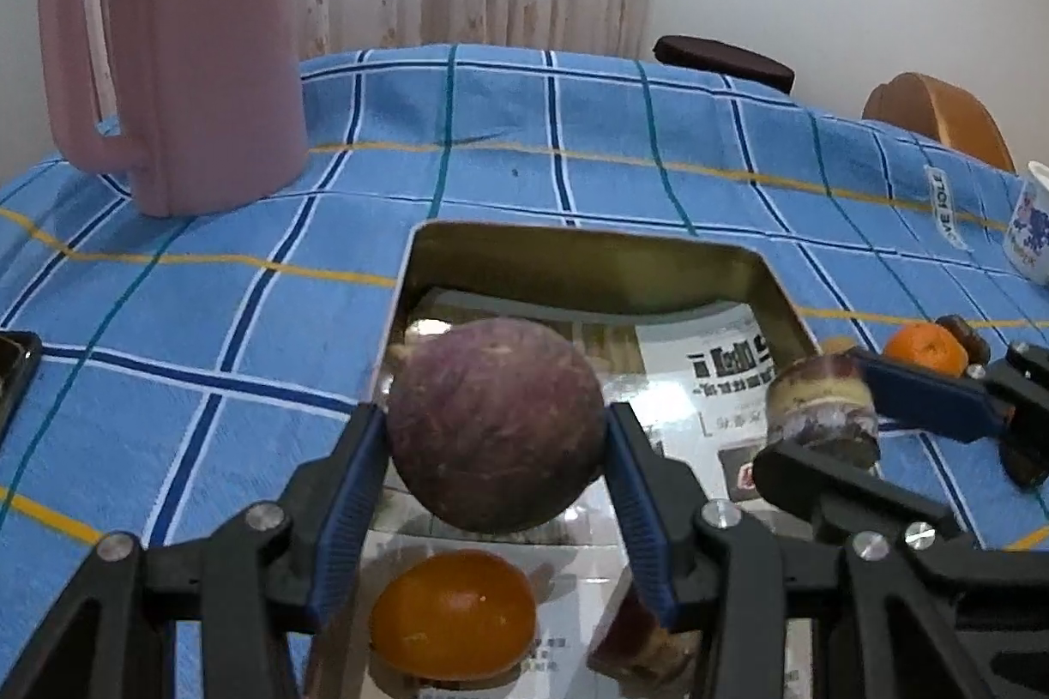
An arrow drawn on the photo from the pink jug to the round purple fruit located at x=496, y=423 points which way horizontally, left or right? right
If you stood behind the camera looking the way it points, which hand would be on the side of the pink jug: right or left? left
